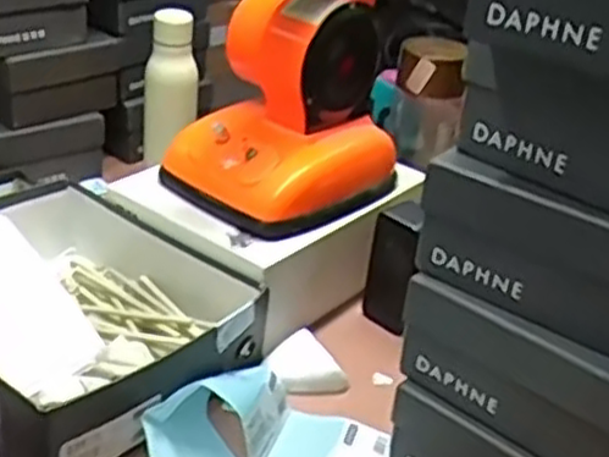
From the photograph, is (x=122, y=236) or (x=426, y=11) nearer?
(x=122, y=236)

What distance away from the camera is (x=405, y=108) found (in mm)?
1017

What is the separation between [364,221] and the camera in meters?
0.88

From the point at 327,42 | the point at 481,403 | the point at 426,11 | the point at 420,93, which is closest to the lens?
the point at 481,403

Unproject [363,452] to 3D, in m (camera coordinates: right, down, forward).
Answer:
(0.050, 0.192, 0.752)

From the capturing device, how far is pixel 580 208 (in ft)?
1.90

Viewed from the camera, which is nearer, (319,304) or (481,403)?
(481,403)

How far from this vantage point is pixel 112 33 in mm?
1069

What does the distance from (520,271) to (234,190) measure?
1.031ft

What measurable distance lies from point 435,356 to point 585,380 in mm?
118

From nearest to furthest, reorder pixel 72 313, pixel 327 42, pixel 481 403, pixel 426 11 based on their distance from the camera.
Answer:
pixel 481 403 → pixel 72 313 → pixel 327 42 → pixel 426 11

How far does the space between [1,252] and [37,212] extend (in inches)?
6.37

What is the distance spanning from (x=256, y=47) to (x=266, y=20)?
2.8cm

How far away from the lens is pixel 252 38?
849 millimetres

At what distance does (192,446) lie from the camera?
2.360 feet

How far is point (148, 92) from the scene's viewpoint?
1070 mm

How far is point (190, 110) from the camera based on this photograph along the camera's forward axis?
1.08 m

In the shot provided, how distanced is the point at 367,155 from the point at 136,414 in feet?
1.21

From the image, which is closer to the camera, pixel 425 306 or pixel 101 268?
pixel 425 306

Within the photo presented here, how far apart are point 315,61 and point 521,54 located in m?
0.31

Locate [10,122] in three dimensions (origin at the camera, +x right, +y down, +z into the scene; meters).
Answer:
(-0.354, -0.127, 1.030)

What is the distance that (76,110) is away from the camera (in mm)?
1084

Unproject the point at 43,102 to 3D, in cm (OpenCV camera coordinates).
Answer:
(-31.8, -15.4, 104.5)
